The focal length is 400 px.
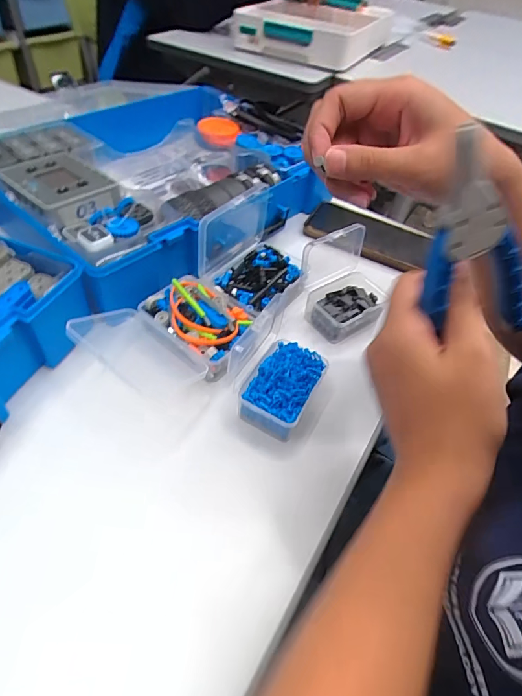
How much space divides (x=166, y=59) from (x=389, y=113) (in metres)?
1.048

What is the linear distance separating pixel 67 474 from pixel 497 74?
4.941 feet

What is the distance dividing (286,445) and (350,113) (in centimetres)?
22.8

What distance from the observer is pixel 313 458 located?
30.5 centimetres

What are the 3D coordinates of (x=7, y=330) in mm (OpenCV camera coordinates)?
(-172, -12, 271)

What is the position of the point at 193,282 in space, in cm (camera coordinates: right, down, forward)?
(-6.3, -6.1, 37.0)

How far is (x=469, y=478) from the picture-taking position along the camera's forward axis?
195 mm

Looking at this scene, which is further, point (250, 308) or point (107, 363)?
point (250, 308)

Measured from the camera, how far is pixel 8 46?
60.13 inches

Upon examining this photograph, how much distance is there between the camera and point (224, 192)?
16.09 inches

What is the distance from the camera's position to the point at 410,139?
0.239 metres

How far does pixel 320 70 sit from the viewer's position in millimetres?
929

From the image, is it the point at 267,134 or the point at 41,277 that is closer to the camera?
the point at 41,277

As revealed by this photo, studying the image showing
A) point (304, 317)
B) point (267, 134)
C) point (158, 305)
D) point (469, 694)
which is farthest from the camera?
point (267, 134)

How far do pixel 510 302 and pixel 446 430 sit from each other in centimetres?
8.3

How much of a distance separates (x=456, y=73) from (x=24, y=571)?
141.3 centimetres

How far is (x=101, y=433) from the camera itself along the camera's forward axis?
0.295 m

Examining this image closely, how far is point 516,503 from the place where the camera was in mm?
187

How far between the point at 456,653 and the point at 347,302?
279 mm

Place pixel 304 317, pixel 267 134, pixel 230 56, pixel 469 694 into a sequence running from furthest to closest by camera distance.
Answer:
pixel 230 56, pixel 267 134, pixel 304 317, pixel 469 694

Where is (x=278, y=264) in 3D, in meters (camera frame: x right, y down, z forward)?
(0.018, -0.085, 0.409)

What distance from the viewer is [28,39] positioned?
5.075ft
